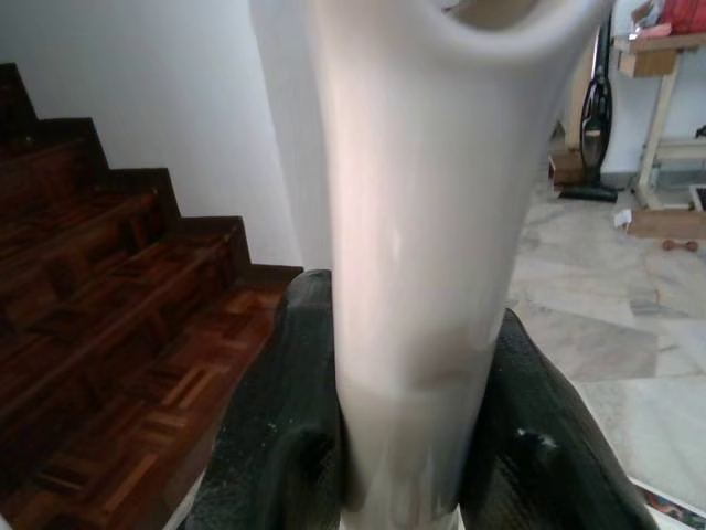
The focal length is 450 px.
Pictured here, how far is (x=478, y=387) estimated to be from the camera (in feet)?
0.20

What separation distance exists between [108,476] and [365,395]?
0.99 metres

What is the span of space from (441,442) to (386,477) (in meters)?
0.01

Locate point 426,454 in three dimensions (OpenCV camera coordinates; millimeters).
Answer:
(10, 26, 62)

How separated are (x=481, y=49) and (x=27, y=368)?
1.10 meters

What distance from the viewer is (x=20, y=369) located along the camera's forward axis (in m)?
0.89

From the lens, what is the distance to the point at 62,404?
886mm

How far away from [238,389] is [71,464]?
1.03 metres

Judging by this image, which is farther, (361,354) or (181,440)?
(181,440)

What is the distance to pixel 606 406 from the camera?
1022 mm

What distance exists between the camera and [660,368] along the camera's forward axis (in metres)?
1.11

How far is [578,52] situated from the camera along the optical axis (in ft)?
0.18

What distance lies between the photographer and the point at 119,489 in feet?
2.70

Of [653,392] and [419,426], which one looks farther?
[653,392]

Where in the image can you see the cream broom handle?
(407, 243)

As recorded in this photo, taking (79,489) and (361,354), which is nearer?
(361,354)

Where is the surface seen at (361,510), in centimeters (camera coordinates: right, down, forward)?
(0.1, 3.8, 7.0)

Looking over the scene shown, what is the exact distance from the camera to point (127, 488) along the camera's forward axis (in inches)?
32.48
